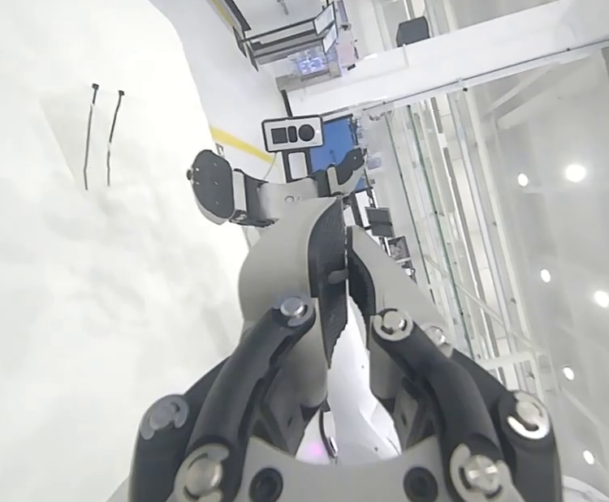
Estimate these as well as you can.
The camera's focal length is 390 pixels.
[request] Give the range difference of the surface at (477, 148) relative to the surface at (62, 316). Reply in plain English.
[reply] The depth of the surface at (477, 148) exceeds that of the surface at (62, 316) by 4.329 metres.
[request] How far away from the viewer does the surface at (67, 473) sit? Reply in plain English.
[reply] In this image, the depth of the surface at (67, 473) is roughly 0.290 metres.
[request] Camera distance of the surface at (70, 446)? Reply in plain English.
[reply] The surface at (70, 446) has a depth from the camera of 0.299 metres.
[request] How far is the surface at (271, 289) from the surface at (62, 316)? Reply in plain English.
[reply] In the real scene, the surface at (271, 289) and the surface at (62, 316) are separated by 0.288 metres, point to point.
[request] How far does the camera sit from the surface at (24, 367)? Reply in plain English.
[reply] The distance from the camera to the surface at (24, 367) is 0.282 metres.
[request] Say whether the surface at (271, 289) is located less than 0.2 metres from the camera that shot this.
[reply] yes
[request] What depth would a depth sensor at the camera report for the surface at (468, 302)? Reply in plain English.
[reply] The depth of the surface at (468, 302) is 5.488 metres.
